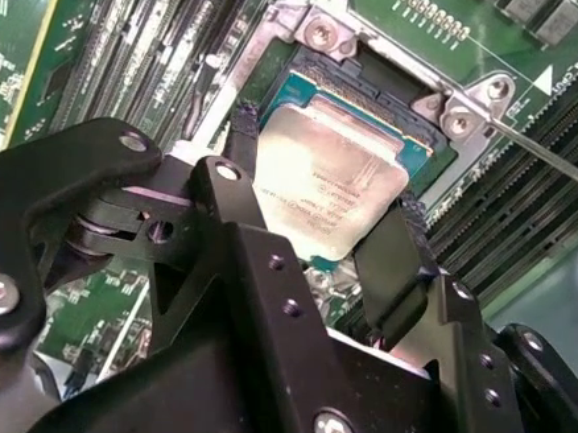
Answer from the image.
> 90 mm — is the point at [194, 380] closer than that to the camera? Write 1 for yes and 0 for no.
1
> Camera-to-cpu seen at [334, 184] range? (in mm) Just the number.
146
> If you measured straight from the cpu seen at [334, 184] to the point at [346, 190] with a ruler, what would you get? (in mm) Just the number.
4
